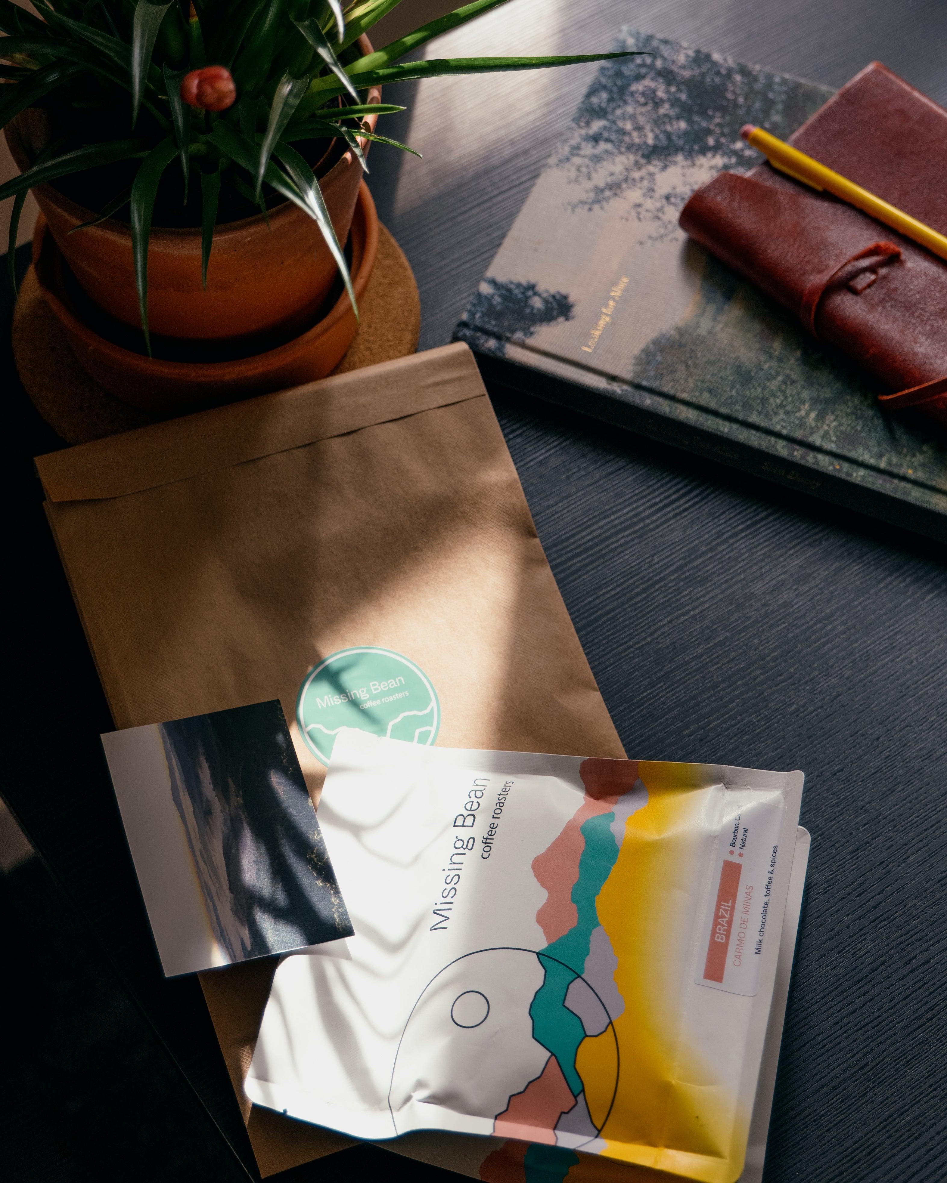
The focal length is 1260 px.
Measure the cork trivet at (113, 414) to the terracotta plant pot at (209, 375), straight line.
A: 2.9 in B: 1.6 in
A
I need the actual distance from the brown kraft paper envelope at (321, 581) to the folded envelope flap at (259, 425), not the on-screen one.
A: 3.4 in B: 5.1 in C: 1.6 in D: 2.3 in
A
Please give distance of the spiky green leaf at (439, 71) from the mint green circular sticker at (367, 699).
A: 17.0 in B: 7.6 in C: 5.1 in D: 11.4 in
D
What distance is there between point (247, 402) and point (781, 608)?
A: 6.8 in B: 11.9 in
B
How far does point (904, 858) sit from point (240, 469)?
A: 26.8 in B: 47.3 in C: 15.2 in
C
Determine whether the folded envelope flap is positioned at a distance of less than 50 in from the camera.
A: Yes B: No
A
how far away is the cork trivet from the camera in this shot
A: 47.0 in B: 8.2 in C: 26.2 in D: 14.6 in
C
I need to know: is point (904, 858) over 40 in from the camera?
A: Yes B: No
B
